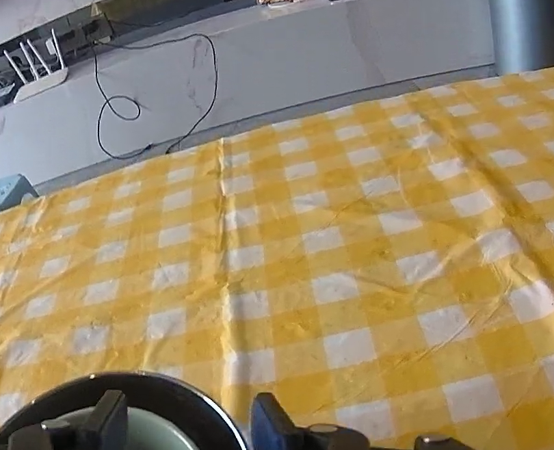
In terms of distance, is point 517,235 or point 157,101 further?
point 157,101

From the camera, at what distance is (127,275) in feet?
1.38

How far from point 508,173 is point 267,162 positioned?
0.781 feet

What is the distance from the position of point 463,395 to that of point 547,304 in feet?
0.29

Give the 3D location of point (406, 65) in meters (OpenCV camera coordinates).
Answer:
(0.429, -0.517, 1.574)

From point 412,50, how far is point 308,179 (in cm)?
126.4

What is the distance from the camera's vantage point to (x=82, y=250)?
1.540 ft

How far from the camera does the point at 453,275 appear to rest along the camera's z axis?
340mm

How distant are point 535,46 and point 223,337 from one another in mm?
1455

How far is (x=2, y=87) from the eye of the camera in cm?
159.3

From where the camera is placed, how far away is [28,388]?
33.5 cm

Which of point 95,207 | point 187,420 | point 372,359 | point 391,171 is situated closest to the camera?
point 187,420

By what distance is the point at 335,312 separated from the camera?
0.34m

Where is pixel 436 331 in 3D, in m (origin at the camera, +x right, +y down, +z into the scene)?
(0.101, 0.063, 0.306)

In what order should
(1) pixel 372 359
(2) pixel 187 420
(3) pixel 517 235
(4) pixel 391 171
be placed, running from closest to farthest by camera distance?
(2) pixel 187 420 < (1) pixel 372 359 < (3) pixel 517 235 < (4) pixel 391 171

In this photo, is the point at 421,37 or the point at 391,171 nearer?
the point at 391,171

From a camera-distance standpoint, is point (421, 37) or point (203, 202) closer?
point (203, 202)

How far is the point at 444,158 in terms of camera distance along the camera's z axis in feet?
1.50

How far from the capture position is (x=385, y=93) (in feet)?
5.10

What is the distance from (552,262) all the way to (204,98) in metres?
1.36

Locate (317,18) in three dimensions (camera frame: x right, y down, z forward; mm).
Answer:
(140, -626, 1469)

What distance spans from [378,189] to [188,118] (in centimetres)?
123.5

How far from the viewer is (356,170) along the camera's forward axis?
471mm
